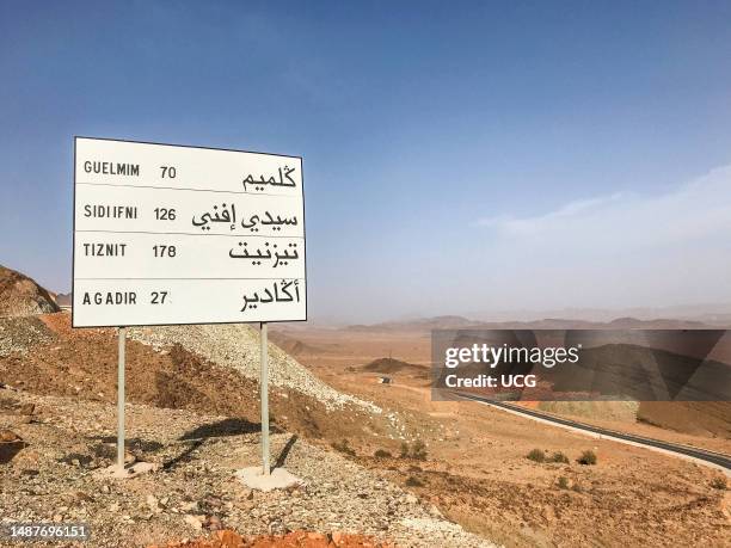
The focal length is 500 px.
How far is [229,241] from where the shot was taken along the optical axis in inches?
435

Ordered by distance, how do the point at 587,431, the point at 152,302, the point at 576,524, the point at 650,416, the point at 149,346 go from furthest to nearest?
the point at 650,416
the point at 587,431
the point at 149,346
the point at 576,524
the point at 152,302

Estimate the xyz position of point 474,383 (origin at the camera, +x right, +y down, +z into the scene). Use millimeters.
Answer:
(14146, 14223, 65312)

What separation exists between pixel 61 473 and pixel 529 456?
68.3ft

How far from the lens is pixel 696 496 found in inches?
707

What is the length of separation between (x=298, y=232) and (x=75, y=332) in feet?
77.1

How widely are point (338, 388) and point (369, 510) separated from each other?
97.1 feet

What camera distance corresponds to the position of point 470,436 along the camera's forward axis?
31.5 meters

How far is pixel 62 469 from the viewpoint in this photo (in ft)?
33.9

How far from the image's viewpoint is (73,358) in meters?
25.5

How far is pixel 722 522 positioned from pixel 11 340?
31.1 m

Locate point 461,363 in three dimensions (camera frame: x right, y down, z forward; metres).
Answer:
(13.86, 12.92, 72.75)

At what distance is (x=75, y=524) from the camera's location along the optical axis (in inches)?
315

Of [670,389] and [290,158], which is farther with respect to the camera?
[670,389]

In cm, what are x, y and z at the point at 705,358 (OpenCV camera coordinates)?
(3615, 902, 5369)

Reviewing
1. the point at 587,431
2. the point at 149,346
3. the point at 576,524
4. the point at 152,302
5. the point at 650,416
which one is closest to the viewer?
the point at 152,302

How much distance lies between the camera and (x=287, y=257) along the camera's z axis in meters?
11.4

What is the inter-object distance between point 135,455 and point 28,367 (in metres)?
14.9

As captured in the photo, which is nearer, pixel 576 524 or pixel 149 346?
pixel 576 524

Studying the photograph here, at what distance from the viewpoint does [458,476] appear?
640 inches

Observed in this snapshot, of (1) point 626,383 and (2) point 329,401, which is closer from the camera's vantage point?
(2) point 329,401

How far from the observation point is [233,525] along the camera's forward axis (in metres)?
8.70

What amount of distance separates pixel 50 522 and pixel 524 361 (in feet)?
198
